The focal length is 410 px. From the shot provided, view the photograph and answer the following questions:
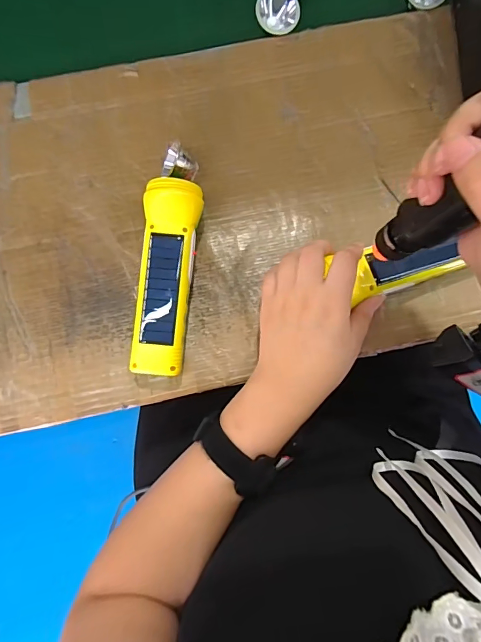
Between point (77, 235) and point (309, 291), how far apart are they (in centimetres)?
22.5

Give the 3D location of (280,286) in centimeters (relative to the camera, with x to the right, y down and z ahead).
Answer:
(3.3, -2.9, 33.1)

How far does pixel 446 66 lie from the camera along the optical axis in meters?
0.410

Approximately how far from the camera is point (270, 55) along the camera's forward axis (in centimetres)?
40.4

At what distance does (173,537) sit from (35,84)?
43.7cm

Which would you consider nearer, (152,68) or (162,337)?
(162,337)

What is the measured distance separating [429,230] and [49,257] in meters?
0.321

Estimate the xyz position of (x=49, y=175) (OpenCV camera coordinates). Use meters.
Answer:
(-0.185, -0.141, 0.383)

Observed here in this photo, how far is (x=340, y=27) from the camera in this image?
1.360ft

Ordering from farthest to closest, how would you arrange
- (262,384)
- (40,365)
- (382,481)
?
1. (40,365)
2. (262,384)
3. (382,481)

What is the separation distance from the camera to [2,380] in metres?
0.361

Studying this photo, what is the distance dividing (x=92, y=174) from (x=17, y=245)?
0.098 m

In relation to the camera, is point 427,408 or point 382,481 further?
point 427,408

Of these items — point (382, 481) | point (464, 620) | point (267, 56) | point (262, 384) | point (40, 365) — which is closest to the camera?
point (464, 620)

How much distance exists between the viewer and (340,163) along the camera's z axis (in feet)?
1.292

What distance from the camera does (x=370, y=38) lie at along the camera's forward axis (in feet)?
1.376

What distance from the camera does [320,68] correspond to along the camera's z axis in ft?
1.334

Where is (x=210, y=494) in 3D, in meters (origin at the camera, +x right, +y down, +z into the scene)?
(-0.022, 0.126, 0.307)

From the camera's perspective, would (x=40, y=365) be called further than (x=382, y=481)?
Yes

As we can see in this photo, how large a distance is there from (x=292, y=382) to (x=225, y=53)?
0.338 m

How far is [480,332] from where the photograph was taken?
0.987ft

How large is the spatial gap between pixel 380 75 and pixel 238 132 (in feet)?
0.547

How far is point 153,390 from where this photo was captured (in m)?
0.364
